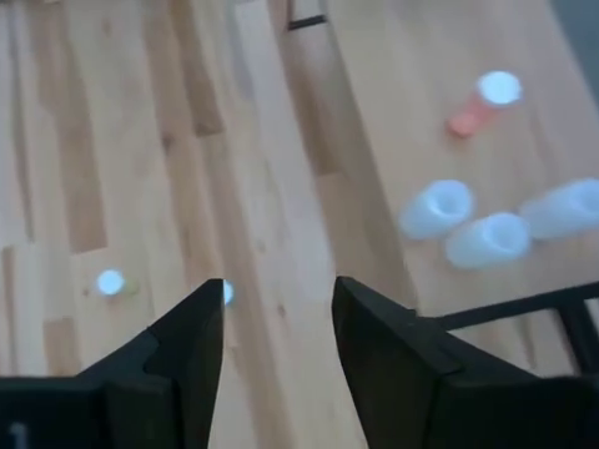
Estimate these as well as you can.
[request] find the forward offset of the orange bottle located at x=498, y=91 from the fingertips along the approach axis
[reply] 21.0 centimetres
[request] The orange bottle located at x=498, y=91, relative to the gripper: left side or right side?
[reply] Right
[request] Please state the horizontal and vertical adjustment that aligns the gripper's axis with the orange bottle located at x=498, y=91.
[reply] 17.4 centimetres right, then 4.5 centimetres up
